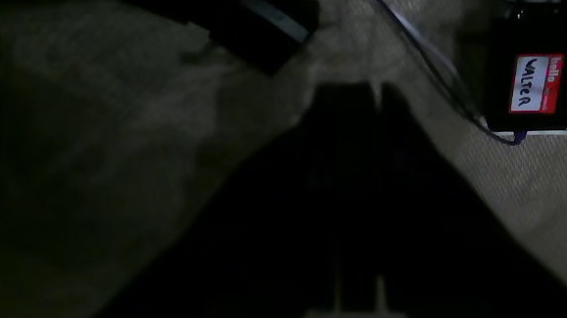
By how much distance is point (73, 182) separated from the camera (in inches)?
28.36

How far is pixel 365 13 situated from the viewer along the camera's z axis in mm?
558

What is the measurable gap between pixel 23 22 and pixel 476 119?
0.52 meters

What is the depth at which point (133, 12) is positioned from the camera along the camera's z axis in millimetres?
574

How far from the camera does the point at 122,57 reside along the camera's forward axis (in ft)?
2.00

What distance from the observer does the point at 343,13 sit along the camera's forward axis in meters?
0.56

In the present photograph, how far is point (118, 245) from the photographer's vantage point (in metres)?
0.78

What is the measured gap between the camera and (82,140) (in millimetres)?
684

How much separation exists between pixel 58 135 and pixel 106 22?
0.17 m

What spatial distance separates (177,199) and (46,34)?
0.25m

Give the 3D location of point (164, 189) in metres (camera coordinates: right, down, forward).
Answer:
(-0.148, 0.037, 0.711)

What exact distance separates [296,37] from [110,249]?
418mm

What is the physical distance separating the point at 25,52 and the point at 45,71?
0.093ft

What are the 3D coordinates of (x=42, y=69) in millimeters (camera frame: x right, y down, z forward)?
(-268, -103, 635)

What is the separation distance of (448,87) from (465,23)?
0.08 metres

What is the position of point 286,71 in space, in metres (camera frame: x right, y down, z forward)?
(0.006, -0.100, 0.605)

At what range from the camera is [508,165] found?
649mm

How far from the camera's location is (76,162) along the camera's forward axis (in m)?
0.70
